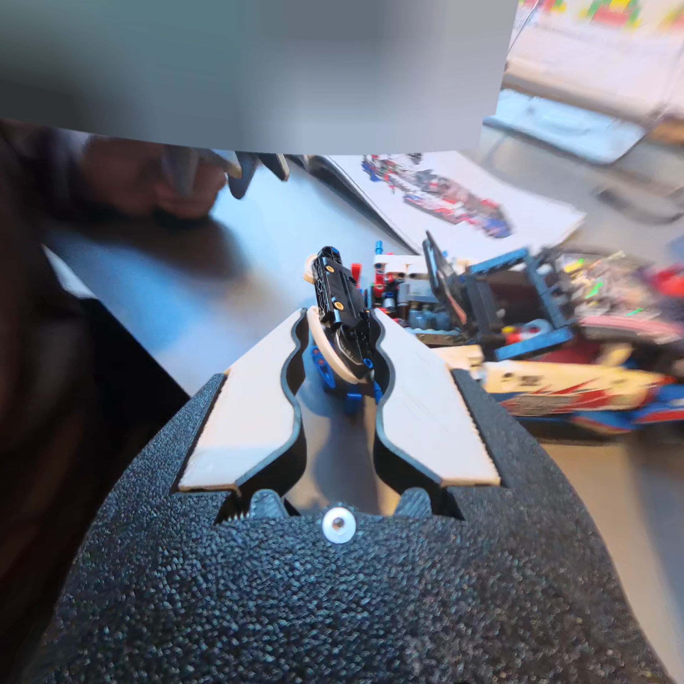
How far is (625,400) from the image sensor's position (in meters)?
0.16

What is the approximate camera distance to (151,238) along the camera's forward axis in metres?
0.26

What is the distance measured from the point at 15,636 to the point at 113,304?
20.5cm

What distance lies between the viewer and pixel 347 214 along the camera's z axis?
304mm

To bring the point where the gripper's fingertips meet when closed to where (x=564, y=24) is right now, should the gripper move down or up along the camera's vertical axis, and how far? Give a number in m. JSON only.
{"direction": "up", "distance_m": 0.386}

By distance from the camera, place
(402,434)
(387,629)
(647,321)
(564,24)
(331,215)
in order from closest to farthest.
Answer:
(387,629), (402,434), (647,321), (331,215), (564,24)

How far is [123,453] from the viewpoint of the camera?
27.2 cm

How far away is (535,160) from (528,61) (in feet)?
0.40

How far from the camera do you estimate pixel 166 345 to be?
7.84 inches

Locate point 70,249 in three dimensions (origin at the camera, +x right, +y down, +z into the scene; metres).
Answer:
(-0.229, -0.078, 0.241)

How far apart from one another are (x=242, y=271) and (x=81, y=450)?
0.605 feet

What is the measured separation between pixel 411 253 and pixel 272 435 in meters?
0.25

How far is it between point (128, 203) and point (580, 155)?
59.5 cm

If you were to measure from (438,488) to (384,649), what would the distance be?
0.03 m

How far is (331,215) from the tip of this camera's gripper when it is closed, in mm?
189

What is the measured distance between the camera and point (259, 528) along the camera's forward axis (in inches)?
2.01

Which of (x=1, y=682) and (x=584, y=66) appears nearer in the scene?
(x=1, y=682)

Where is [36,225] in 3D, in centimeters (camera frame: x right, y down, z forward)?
(-26.8, -10.2, 25.2)

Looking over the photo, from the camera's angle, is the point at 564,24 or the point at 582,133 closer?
the point at 564,24

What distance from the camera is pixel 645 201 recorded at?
0.37 metres

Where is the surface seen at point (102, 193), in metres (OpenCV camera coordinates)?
(-0.199, -0.123, 0.238)

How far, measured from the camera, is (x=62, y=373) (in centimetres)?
21.1

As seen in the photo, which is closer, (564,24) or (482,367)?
(482,367)

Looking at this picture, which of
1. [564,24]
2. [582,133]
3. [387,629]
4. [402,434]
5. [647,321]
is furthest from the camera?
[582,133]

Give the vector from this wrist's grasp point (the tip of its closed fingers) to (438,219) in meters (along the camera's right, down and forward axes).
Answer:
(0.104, -0.117, 0.154)

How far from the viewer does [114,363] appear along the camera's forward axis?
278mm

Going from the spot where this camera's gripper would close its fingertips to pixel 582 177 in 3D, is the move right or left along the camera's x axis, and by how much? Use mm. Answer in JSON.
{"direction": "right", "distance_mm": 333}
